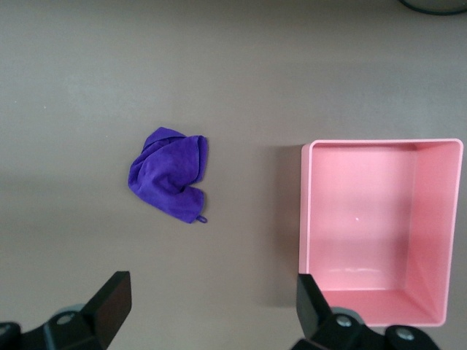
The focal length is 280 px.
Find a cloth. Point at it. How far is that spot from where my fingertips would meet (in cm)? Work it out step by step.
Where the fingertips would meet: at (216, 278), depth ~ 16.4 cm
Cloth: at (169, 173), depth ~ 50.1 cm
Forward = object depth - fingertip depth = 50.1 - 16.4 = 33.7 cm
Right of the fingertips ~ -10.5 cm
Down from the fingertips ~ -6.4 cm
Straight-line distance = sqrt(forward**2 + right**2 + down**2) = sqrt(33.7**2 + (-10.5)**2 + (-6.4)**2) = 35.9 cm
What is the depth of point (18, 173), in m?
0.555
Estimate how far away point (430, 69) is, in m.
0.517
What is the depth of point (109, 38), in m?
0.517
